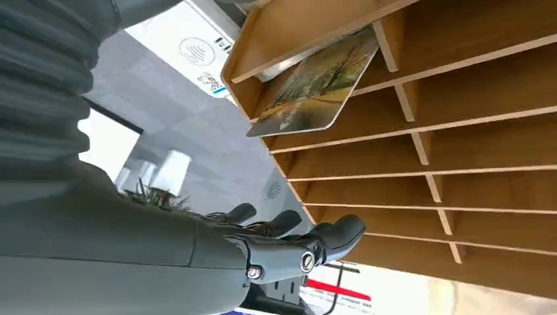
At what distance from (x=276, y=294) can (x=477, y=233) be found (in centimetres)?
114.6

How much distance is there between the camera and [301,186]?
203 mm

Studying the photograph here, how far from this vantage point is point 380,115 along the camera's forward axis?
0.460 ft

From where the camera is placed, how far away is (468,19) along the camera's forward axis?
4.24 inches

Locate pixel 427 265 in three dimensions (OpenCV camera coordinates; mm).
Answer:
(93, 66, 176)

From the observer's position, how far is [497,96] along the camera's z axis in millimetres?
106

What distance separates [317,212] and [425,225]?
0.074 meters

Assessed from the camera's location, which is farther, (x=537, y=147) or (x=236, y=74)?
(x=236, y=74)

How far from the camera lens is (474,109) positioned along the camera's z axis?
0.359 feet

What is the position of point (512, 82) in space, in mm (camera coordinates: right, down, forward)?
(88, -29, 106)

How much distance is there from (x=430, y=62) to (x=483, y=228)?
0.095 m

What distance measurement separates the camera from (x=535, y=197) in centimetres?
12.0

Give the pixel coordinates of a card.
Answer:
[315, 82]

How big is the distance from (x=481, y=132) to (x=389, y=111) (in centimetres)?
4.1

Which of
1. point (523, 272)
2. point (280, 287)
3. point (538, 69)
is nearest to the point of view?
point (538, 69)

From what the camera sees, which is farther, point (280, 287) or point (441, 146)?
point (280, 287)

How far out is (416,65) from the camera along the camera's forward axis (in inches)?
4.38

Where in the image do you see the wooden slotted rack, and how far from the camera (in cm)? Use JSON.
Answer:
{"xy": [460, 138], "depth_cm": 13.1}

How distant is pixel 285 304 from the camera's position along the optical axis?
116.9 cm
